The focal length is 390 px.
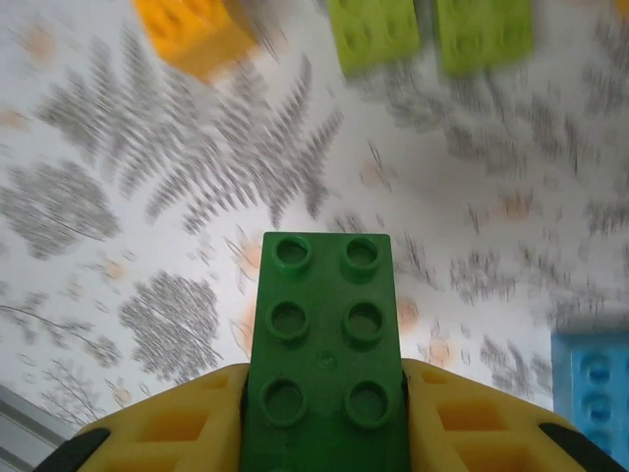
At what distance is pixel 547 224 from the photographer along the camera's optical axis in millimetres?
163

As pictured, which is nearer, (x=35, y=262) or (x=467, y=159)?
(x=467, y=159)

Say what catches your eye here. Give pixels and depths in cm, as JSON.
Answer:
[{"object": "dark green lego brick", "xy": [326, 344], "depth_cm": 8.4}, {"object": "blue brick", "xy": [595, 378], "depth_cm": 14.9}, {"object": "orange brick", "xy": [192, 29], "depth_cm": 14.1}]

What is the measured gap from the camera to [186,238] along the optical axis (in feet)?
0.64

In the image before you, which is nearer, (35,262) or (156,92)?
(156,92)

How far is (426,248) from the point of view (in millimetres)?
173

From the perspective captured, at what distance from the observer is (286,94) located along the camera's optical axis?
0.577 ft

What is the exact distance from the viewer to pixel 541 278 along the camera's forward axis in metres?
0.17

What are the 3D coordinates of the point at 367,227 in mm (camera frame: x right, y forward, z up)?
(23, 177, 4)

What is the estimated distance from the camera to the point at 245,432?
77 millimetres

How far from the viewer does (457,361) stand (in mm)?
177

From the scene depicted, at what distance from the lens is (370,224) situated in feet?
0.58

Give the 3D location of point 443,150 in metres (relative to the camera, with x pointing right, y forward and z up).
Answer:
(0.055, 0.166, 0.037)

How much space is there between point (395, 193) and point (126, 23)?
0.15 m

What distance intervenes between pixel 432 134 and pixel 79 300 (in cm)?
20.4

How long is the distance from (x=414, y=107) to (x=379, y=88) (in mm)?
17

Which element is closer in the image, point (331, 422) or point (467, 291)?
point (331, 422)

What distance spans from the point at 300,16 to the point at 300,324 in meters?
0.14
